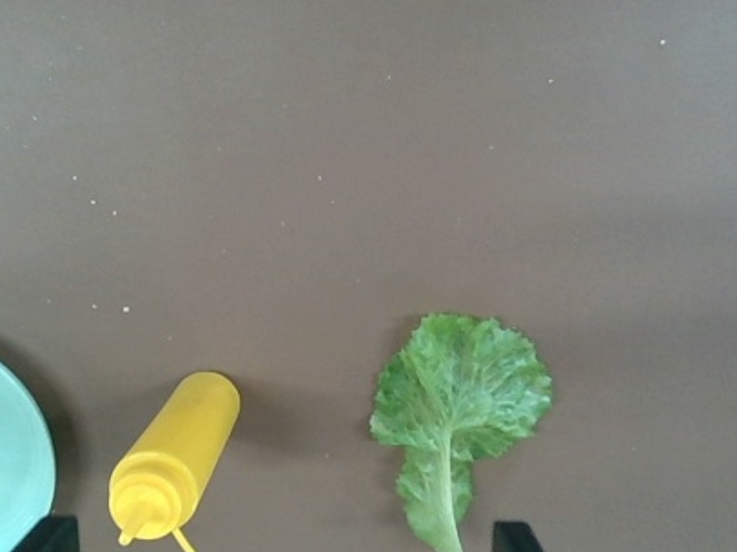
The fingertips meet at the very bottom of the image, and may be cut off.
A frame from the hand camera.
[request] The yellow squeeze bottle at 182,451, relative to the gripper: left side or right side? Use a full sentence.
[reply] Relative to my fingers, the yellow squeeze bottle at 182,451 is on my left.
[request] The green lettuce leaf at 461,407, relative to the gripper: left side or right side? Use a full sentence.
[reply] Relative to my fingers, the green lettuce leaf at 461,407 is on my right.
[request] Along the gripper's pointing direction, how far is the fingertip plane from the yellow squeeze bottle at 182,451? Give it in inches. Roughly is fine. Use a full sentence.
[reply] Projected onto the approach axis, the distance from the fingertips to the yellow squeeze bottle at 182,451 comes to 8 in.
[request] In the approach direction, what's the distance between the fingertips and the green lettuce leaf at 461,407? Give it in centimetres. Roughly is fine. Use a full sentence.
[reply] The approach depth from the fingertips to the green lettuce leaf at 461,407 is about 30 cm.
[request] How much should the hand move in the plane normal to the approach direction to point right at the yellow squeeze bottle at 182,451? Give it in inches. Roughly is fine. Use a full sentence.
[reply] To center the yellow squeeze bottle at 182,451 on the tool axis, the gripper moves 3 in to the left and 2 in down.
